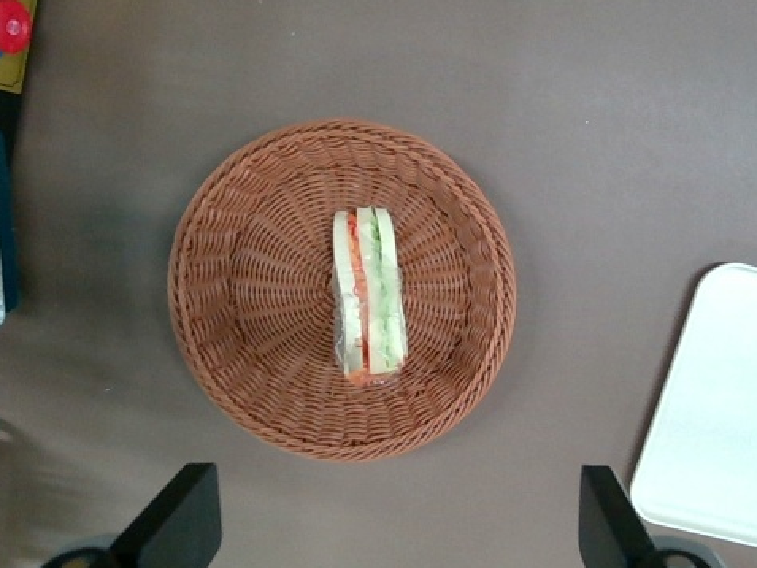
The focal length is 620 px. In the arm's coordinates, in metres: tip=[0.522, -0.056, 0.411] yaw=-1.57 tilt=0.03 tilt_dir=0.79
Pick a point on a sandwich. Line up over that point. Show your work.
Sandwich: pixel (372, 291)
Going straight down, the gripper lands at: (442, 270)
Gap right in the picture ≈ -0.054 m
Gap up in the picture ≈ -0.007 m
Picture right, in the arm's axes = (cos(yaw), sin(yaw)) = (cos(-1.57), sin(-1.57)) = (0.001, -1.000)
Picture up, in the arm's axes = (-sin(yaw), cos(yaw)) = (1.000, 0.001)
Move = gap right × picture right + gap up × picture up = -0.054 × (0.001, -1.000) + (-0.007) × (1.000, 0.001) = (-0.007, 0.054) m
Target = tip + move = (0.522, -0.056) + (-0.007, 0.054) = (0.515, -0.002) m
Length of the move = √((-0.007)² + 0.054²) = 0.054 m
Lined up already (within 0.02 m)? 0.054 ≥ 0.02, so no
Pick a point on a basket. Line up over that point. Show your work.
Basket: pixel (242, 365)
Going straight down, the gripper lands at: (442, 270)
Gap right in the picture ≈ -0.184 m
Gap up in the picture ≈ -0.086 m
Picture right, in the arm's axes = (cos(yaw), sin(yaw)) = (cos(-1.57), sin(-1.57)) = (0.001, -1.000)
Picture up, in the arm's axes = (-sin(yaw), cos(yaw)) = (1.000, 0.001)
Move = gap right × picture right + gap up × picture up = -0.184 × (0.001, -1.000) + (-0.086) × (1.000, 0.001) = (-0.086, 0.184) m
Target = tip + move = (0.522, -0.056) + (-0.086, 0.184) = (0.436, 0.128) m
Length of the move = √((-0.086)² + 0.184²) = 0.203 m
Lined up already (within 0.02 m)? 0.203 ≥ 0.02, so no
